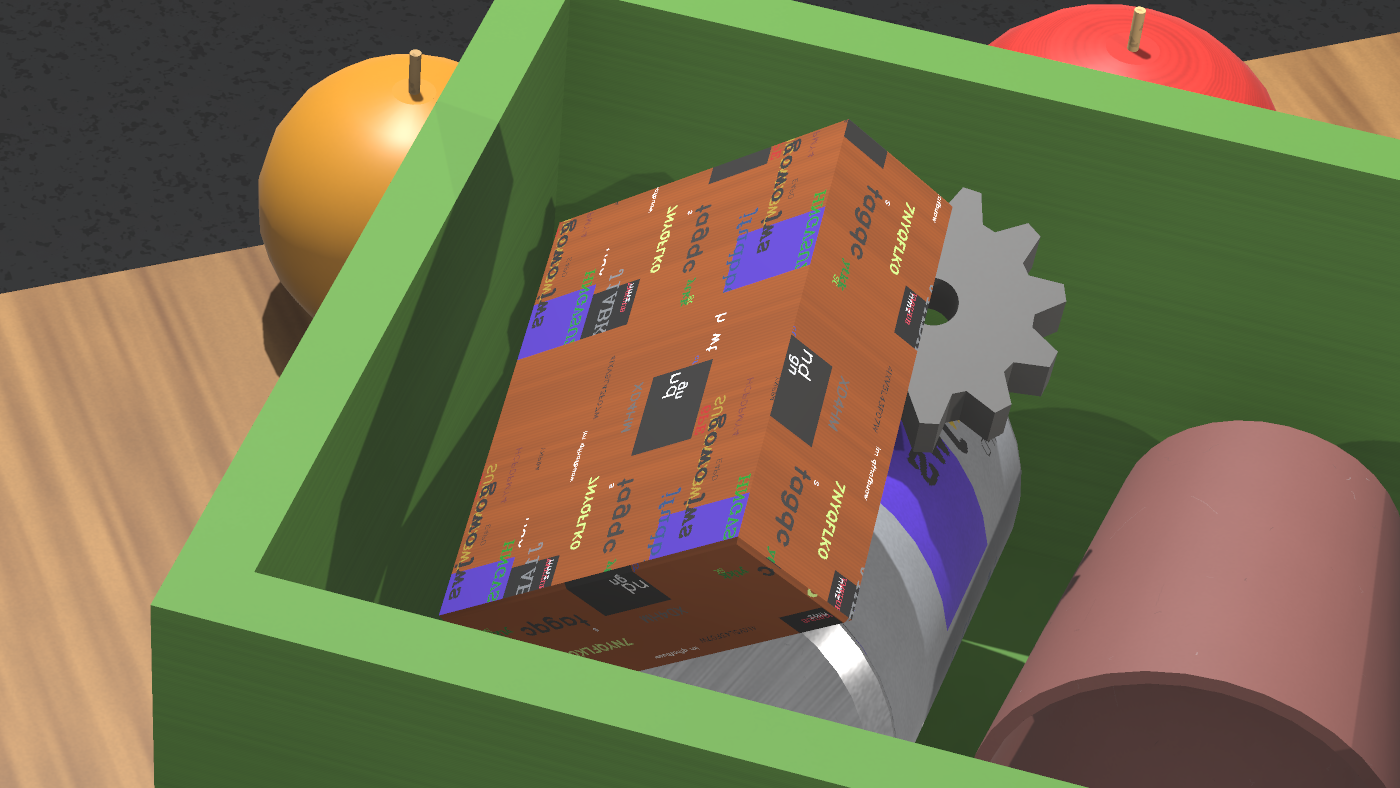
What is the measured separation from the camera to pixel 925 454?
71.3 centimetres

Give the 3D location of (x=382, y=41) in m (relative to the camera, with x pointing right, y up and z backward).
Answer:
(-0.199, 0.221, -2.369)

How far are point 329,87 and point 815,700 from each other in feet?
0.715

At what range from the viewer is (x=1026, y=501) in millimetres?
793

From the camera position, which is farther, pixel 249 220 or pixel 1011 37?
pixel 249 220

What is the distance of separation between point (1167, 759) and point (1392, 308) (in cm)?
9.9

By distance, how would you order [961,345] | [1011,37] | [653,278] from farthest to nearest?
[1011,37], [961,345], [653,278]

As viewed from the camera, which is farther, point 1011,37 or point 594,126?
point 1011,37

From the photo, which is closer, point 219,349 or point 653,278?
point 653,278

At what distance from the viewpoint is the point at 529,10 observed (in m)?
0.735

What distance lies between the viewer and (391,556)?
0.707 meters

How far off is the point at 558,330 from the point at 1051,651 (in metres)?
0.109

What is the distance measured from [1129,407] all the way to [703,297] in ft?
0.521

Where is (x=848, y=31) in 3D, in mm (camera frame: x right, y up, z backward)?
(29, 71, -738)

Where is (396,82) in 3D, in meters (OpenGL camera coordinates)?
(-0.065, 0.067, -0.812)

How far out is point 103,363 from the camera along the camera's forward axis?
2.718ft

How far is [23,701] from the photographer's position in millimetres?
751

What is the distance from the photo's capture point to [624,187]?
769 mm

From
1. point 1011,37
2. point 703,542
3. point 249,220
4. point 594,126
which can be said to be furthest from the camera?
point 249,220

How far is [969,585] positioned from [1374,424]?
97 mm

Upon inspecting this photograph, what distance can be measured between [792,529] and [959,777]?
48 mm

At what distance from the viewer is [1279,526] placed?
0.705 m

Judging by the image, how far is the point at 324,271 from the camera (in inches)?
31.73
